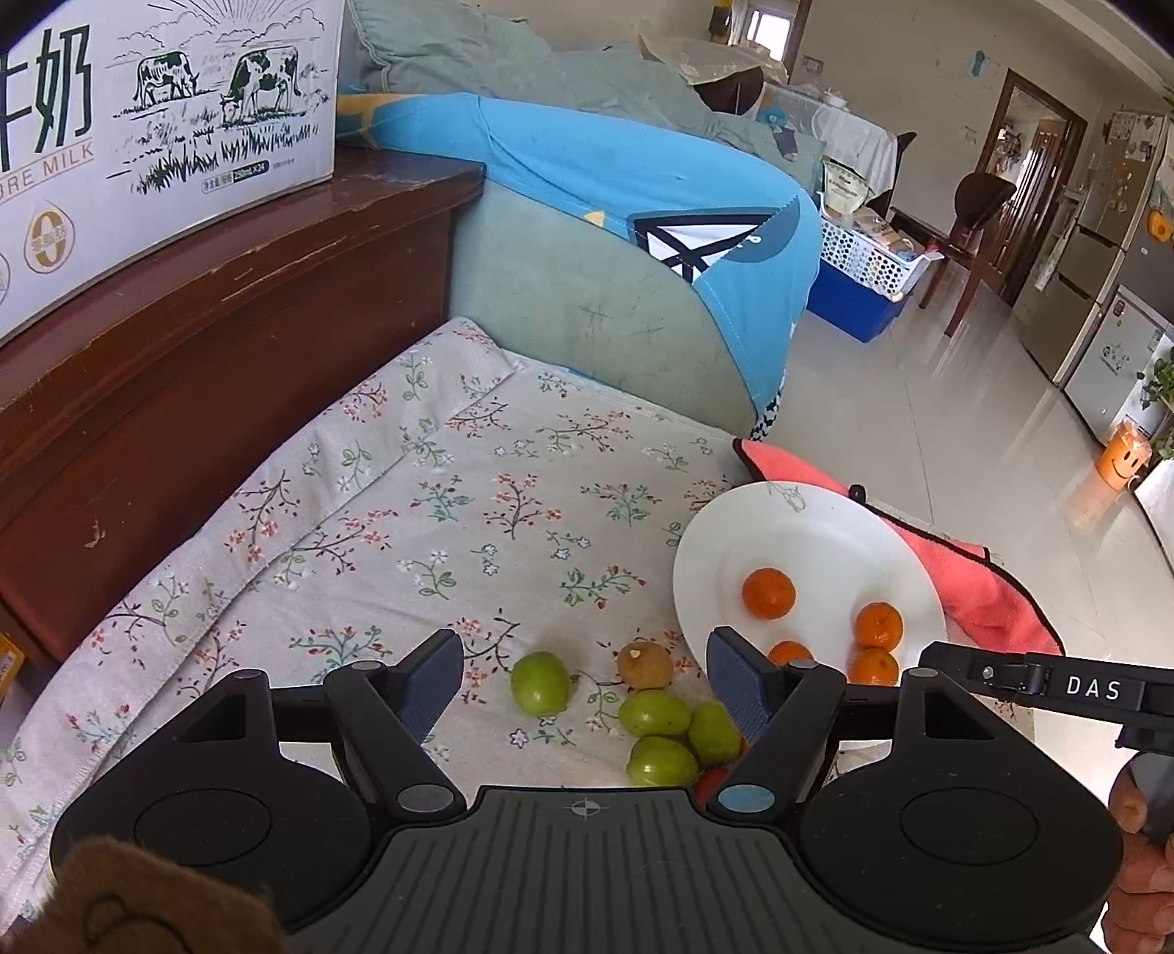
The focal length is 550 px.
If the orange at <768, 591> is towed to the left on screen, is it being pulled toward the green fruit at <540, 680>?
1) no
2) yes
Answer: 2) yes
If I'm facing the camera, should I look to my left or right of the green fruit at <540, 680> to find the orange at <768, 591>?
1) left
2) right
Answer: 1) left
